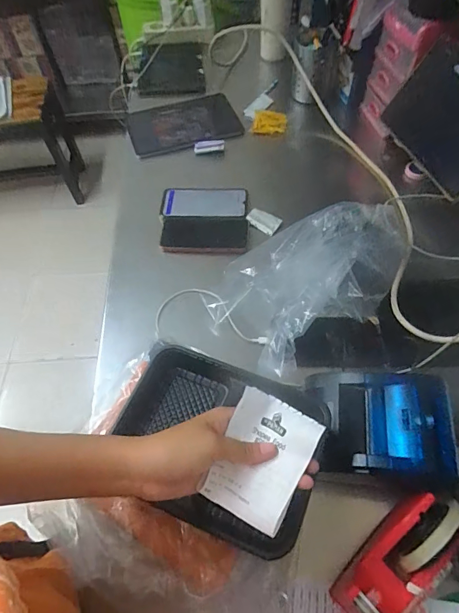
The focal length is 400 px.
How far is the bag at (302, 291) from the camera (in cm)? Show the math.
Opposite edges: (215, 330), (386, 204)
True size ≈ 34.6 cm
Size in the image = √((386 - 215)² + (330 - 204)²) = 212 px
Distance from the camera = focal length · true size / size in the image = 400 · 34.6 / 212 = 65.3 cm
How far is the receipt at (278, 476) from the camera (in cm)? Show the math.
Opposite edges: (288, 404), (235, 516)
True size ≈ 10.8 cm
Size in the image = √((288 - 235)² + (516 - 404)²) = 124 px
Distance from the camera = focal length · true size / size in the image = 400 · 10.8 / 124 = 34.8 cm
